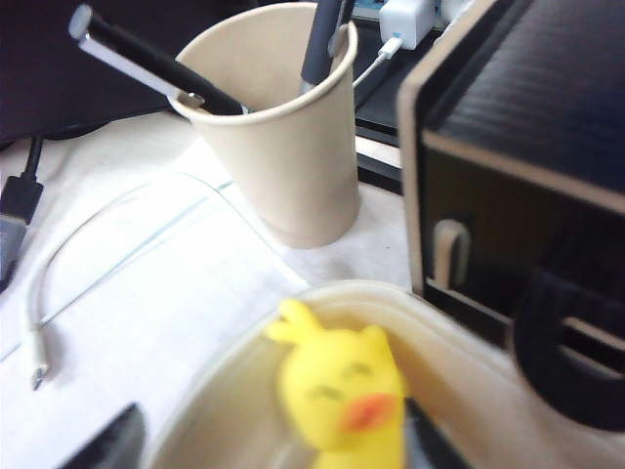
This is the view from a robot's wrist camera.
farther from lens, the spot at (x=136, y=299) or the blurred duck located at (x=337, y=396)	the spot at (x=136, y=299)
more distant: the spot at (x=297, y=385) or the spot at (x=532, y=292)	the spot at (x=297, y=385)
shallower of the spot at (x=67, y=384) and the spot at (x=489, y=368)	the spot at (x=489, y=368)
